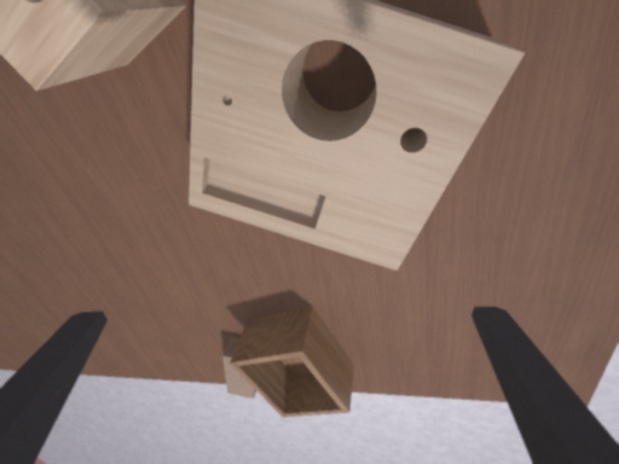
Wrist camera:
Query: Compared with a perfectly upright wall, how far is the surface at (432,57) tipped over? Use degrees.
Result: 90°
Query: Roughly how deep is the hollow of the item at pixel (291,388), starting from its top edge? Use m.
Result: 0.049 m
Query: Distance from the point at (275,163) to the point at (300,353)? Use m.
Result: 0.188 m
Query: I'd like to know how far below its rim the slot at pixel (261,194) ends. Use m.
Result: 0.009 m
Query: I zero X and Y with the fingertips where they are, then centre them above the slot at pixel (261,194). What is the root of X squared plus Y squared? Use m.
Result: 0.060 m
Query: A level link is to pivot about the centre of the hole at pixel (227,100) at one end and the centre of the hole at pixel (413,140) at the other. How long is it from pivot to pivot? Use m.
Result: 0.102 m
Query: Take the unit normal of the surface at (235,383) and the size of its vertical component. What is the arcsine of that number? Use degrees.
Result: 90°
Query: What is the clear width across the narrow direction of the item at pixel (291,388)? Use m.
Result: 0.072 m
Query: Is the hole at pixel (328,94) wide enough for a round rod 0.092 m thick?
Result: no
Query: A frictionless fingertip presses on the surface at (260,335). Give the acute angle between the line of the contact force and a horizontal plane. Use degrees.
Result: 0°
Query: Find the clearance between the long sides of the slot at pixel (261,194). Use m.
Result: 0.027 m
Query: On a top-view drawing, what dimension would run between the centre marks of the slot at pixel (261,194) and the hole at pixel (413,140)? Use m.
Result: 0.096 m
